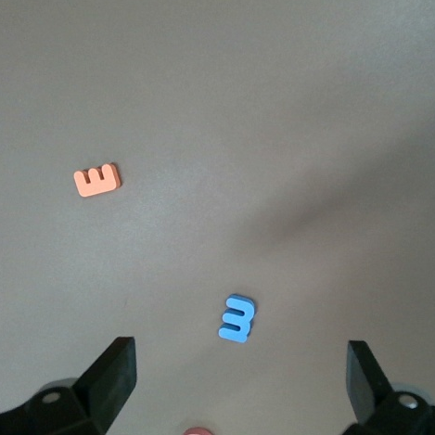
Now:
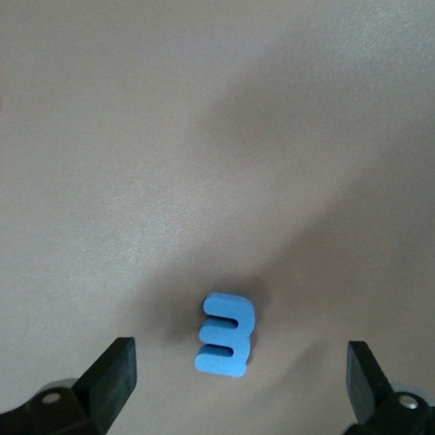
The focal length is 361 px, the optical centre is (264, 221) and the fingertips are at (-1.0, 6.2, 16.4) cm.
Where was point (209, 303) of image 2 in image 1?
[228, 301]
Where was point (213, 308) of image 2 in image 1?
[231, 304]
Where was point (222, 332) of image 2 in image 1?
[235, 317]
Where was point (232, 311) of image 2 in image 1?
[241, 306]
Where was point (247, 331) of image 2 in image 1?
[249, 318]
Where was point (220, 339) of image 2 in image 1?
[233, 321]
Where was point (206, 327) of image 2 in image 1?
[226, 314]
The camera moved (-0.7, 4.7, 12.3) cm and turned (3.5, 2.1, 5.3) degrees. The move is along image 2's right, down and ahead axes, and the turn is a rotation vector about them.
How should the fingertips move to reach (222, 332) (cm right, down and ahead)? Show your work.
In image 1: (235, 317)
Lens distortion: small
Corrected for the turn = (235, 317) rotated by (-3.5, -2.1, -5.3) degrees = (231, 344)
Parallax in y = 344 - 332 = 12 px
Pixels from centre = 344 - 221 = 123 px
Depth = (focal length * move down - pixels from centre * move ahead) / parallax = (361 * 4.7 - 123 * 12.3) / 12 = (1696.7 - 1512.9) / 12 = 183.8 / 12 = 15.3 cm
Right of the camera = (x - centre x) * depth / focal length = (222 - 264) * 15.3 / 361 = -1.8 cm
Down from the camera = (y - centre y) * depth / focal length = (332 - 221) * 15.3 / 361 = 4.7 cm
From the fingertips = (right, down, depth) - fingertips = (-1.8, 4.7, 15.3) - (-1.0, 6.2, 16.4) = (-0.8, -1.5, -1.1) cm
Between the fingers? maybe
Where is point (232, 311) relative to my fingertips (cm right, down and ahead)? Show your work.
In image 1: (241, 306)
Lens distortion: small
Corrected for the turn = (241, 306) rotated by (-3.5, -2.1, -5.3) degrees = (236, 332)
Parallax in y = 332 - 311 = 21 px
Pixels from centre = 332 - 221 = 111 px
Depth = (focal length * move down - pixels from centre * move ahead) / parallax = (361 * 4.7 - 111 * 12.3) / 21 = (1696.7 - 1365.3) / 21 = 331.4 / 21 = 15.8 cm
Right of the camera = (x - centre x) * depth / focal length = (232 - 264) * 15.8 / 361 = -1.4 cm
Down from the camera = (y - centre y) * depth / focal length = (311 - 221) * 15.8 / 361 = 3.9 cm
From the fingertips = (right, down, depth) - fingertips = (-1.4, 3.9, 15.8) - (-1.0, 6.2, 16.4) = (-0.4, -2.3, -0.6) cm
Between the fingers? no
